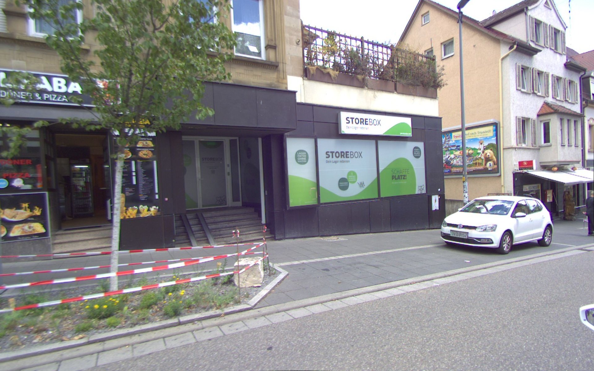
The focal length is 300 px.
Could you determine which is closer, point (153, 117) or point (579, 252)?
point (153, 117)

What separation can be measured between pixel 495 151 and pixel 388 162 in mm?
9279

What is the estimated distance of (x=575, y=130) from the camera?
62.9 feet

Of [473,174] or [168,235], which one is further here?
[473,174]

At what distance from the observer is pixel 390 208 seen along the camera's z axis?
11718 mm

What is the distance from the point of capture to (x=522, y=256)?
743cm

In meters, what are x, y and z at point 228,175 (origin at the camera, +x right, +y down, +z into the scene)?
(-2.70, -0.45, 11.58)

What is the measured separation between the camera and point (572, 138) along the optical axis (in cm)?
1902

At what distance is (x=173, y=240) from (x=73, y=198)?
206 inches

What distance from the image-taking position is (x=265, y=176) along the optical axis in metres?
9.50

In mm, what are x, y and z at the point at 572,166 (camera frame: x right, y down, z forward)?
(17919, -1354, 20003)

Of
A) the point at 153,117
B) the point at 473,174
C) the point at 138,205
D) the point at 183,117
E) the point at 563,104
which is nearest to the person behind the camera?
the point at 153,117

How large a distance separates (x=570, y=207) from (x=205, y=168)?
22086mm

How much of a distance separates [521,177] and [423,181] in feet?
27.5

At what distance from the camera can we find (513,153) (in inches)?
664

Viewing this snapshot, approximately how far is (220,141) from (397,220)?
24.1 ft

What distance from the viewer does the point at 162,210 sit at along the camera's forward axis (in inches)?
297

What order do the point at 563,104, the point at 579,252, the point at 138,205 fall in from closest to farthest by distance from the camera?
the point at 138,205
the point at 579,252
the point at 563,104

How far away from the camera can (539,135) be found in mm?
18160

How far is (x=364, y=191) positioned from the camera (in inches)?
434

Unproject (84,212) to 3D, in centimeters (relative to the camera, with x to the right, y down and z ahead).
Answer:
(-746, 83, 1058)

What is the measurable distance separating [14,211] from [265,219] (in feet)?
19.3

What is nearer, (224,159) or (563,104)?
(224,159)
